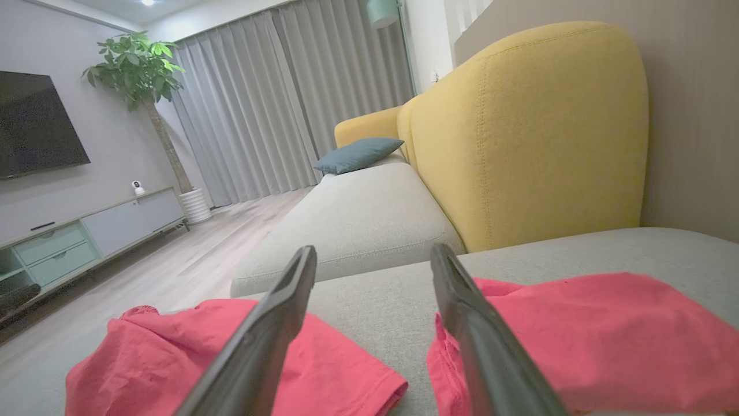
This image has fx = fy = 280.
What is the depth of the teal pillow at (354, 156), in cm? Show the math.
Actual span ≈ 52.3 cm
Edges: (320, 170), (398, 139)
Span in the image = sqrt((398 - 320)^2 + (170 - 139)^2) = 84 px
Distance from the camera = focal length * actual span / span in the image = 280 * 52.3 / 84 = 174.3 cm
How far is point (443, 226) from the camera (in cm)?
65.2
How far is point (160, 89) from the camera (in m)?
2.926
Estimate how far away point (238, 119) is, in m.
3.609
